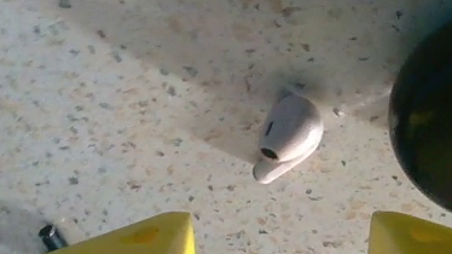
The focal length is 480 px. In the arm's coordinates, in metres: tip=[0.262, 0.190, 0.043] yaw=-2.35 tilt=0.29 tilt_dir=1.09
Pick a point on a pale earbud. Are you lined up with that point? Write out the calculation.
Pale earbud: at (291, 132)
Where the gripper would land: (307, 155)
Offset right in the image ≈ -0.003 m
Offset up in the image ≈ 0.009 m
Image right, in the arm's axes = (cos(yaw), sin(yaw)) = (cos(-2.35), sin(-2.35)) = (-0.703, -0.711)
Image up, in the arm's axes = (-sin(yaw), cos(yaw)) = (0.711, -0.703)
Move = offset right · image right + offset up · image up = -0.003 · (-0.703, -0.711) + 0.009 · (0.711, -0.703) = (0.009, -0.004) m
New position = tip + move = (0.262, 0.190) + (0.009, -0.004) = (0.271, 0.186) m
Length of the move = √(0.009² + (-0.004)²) = 0.010 m
Lined up (within 0.02 m)? 0.010 < 0.02, so yes
